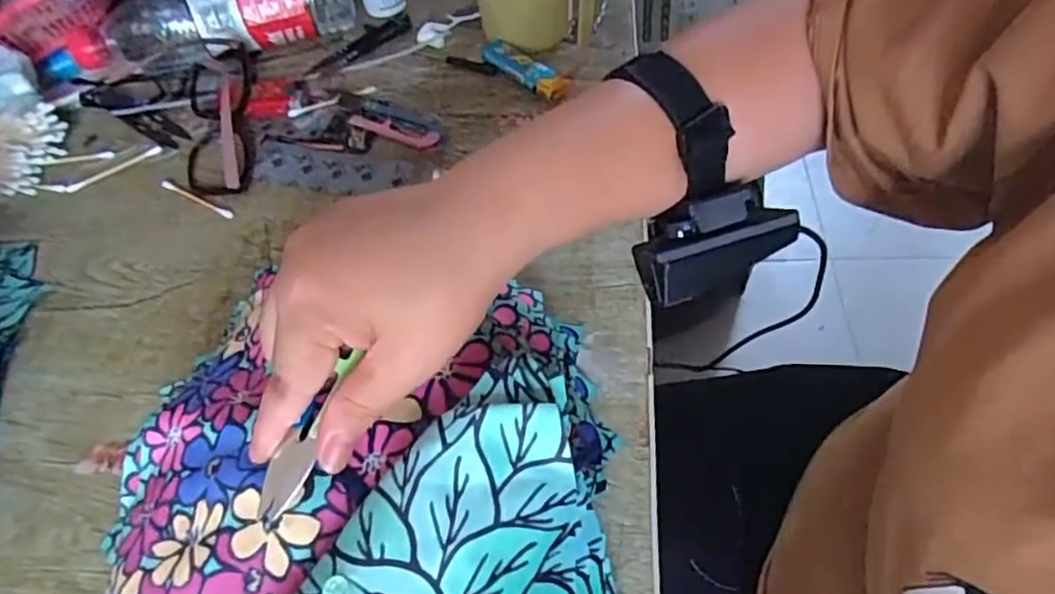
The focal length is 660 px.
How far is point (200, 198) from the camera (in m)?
0.460
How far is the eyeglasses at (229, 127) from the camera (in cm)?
49.3
